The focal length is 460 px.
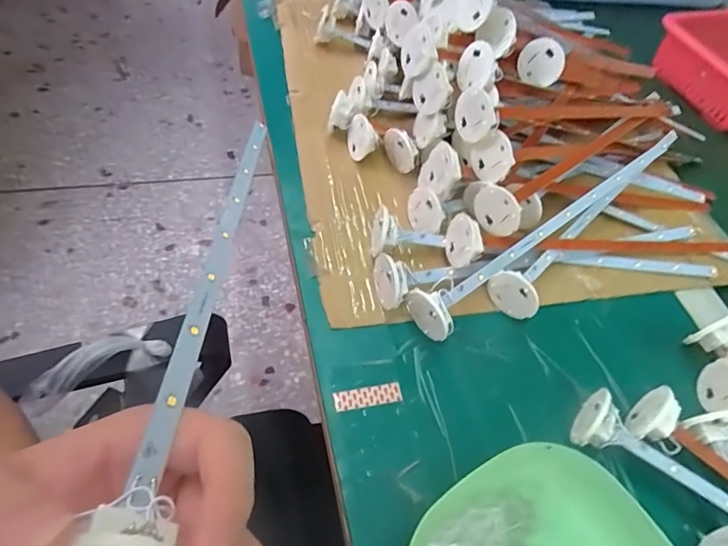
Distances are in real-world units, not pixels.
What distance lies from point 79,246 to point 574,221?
128.8cm

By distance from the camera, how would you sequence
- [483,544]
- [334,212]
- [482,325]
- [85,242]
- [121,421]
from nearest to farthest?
1. [121,421]
2. [483,544]
3. [482,325]
4. [334,212]
5. [85,242]

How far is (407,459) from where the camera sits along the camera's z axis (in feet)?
0.926

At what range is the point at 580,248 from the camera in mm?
378

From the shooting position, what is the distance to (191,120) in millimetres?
1602

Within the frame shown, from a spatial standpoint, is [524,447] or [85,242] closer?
[524,447]

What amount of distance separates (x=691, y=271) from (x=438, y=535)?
309mm

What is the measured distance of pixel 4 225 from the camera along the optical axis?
127.9 cm

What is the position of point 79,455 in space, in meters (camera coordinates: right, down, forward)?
(-0.097, 0.062, 0.157)

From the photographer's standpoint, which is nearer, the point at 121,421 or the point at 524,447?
the point at 121,421

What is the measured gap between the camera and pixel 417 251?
366mm

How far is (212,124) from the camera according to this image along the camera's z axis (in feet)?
5.279

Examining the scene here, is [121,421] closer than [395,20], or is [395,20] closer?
[121,421]

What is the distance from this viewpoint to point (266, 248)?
4.288 ft

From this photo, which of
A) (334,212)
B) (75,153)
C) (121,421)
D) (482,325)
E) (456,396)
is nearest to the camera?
(121,421)

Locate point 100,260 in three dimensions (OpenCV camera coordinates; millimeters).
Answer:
(-701, -34, 1232)

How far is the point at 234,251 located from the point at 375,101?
93.1cm

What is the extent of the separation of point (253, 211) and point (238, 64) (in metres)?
0.857

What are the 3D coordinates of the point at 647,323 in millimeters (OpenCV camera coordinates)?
(223, 40, 365)

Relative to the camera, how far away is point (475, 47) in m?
0.368

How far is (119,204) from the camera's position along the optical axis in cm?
135.3

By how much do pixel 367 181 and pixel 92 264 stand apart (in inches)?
42.20

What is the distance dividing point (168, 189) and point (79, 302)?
43.4 centimetres
